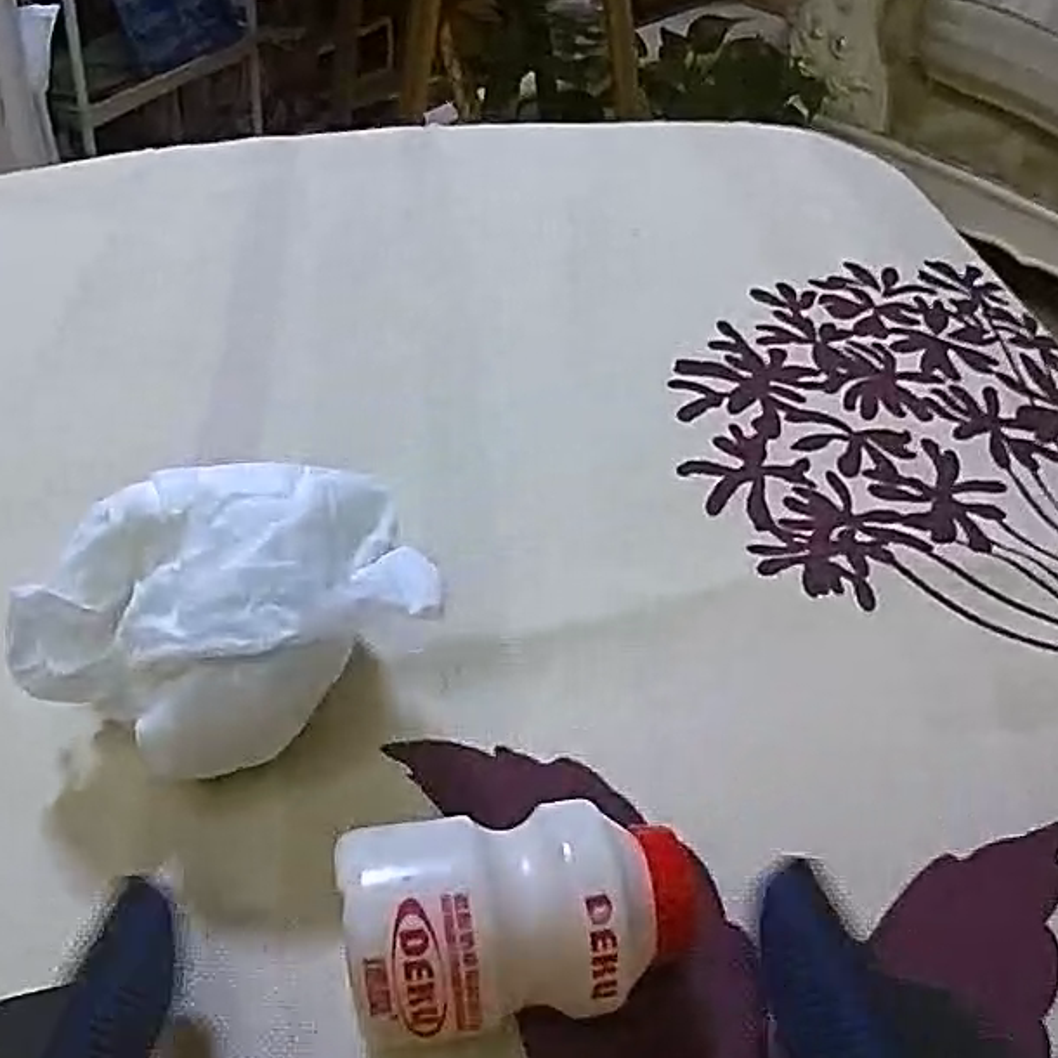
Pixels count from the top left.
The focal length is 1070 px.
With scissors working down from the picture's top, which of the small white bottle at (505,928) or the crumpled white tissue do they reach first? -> The crumpled white tissue.
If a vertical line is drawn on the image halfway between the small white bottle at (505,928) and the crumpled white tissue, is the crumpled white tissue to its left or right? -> Left.
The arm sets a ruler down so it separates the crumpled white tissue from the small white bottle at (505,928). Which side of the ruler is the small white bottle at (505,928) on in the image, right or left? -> Right.
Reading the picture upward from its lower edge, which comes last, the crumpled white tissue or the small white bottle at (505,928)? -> The crumpled white tissue.
